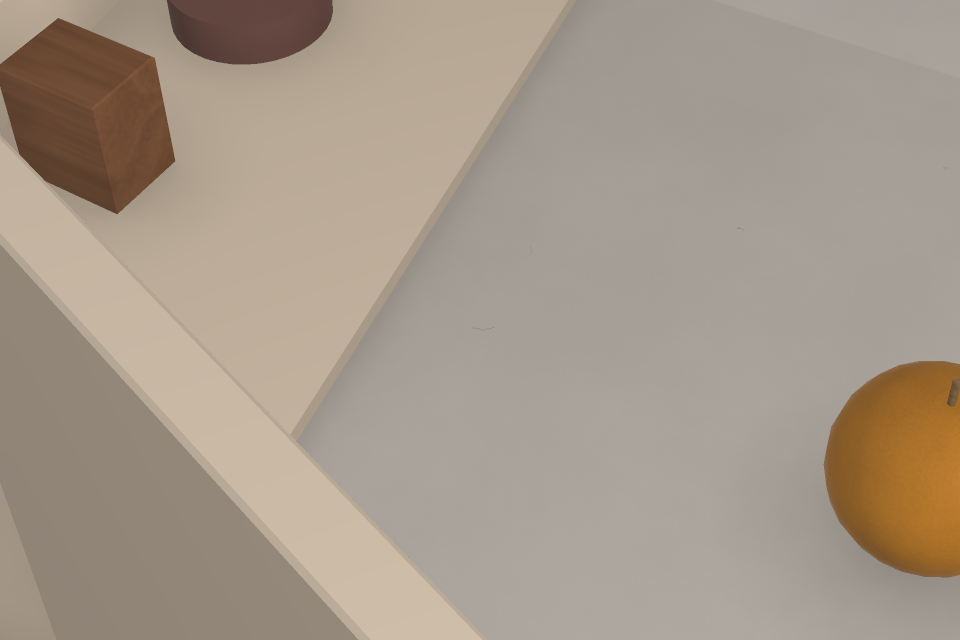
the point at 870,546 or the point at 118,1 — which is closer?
the point at 870,546

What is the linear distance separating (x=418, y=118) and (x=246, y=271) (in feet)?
0.33

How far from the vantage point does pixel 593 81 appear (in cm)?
70.9

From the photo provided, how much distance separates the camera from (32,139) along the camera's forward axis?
0.65 metres

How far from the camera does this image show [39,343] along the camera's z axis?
0.32m

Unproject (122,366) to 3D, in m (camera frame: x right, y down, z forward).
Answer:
(-0.057, 0.007, 0.288)

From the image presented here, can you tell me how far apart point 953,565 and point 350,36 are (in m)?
0.33

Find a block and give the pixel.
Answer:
(87, 114)

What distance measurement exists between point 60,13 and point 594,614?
1.091 ft

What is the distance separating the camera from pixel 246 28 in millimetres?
698

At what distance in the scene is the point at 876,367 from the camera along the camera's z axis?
1.978 feet

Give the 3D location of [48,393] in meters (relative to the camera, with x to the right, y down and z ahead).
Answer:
(-0.081, 0.014, 0.336)

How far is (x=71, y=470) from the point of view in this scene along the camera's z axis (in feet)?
1.16

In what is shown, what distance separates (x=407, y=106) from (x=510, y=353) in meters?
0.13

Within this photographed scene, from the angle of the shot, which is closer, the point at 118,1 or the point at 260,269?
the point at 260,269

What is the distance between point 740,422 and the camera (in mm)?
588

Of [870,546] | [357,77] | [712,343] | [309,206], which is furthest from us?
[357,77]

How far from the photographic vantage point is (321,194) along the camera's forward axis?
0.66m
